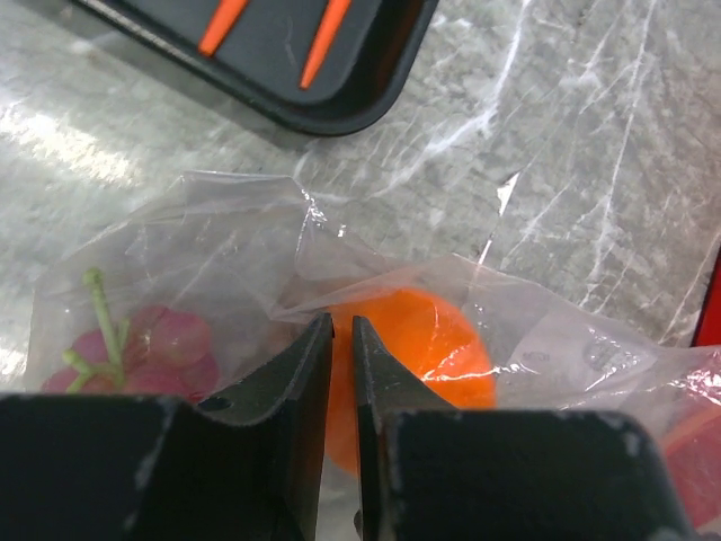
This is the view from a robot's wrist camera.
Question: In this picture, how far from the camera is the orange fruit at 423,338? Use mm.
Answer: It's about 169 mm away.

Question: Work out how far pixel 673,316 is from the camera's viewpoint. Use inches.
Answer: Looks like 13.0 in.

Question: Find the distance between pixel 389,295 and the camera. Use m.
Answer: I'd estimate 0.173 m.

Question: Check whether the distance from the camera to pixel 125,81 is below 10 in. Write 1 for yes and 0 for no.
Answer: 1

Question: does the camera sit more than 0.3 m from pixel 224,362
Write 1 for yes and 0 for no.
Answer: 0

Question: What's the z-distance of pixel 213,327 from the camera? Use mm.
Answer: I'd estimate 172 mm.

